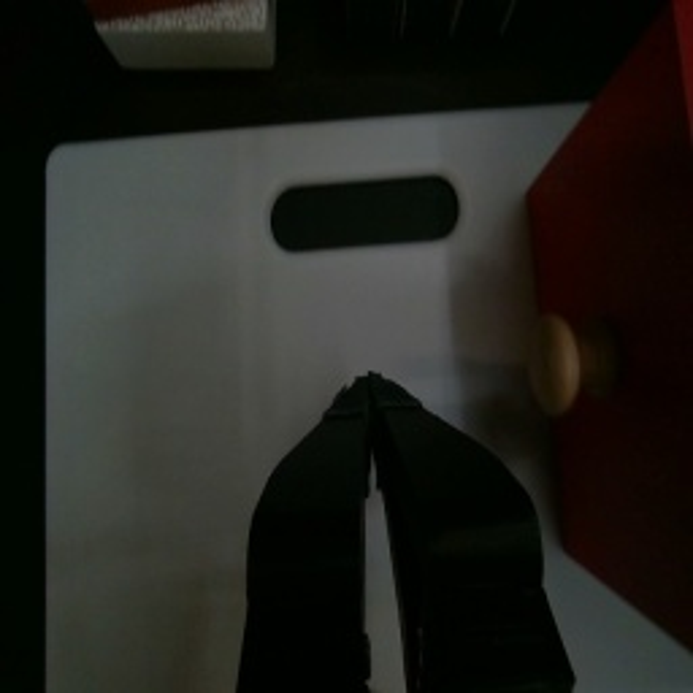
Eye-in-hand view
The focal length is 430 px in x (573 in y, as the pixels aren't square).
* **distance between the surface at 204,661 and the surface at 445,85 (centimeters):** 24.2
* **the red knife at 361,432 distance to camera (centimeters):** No red knife visible.
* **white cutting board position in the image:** 190,299
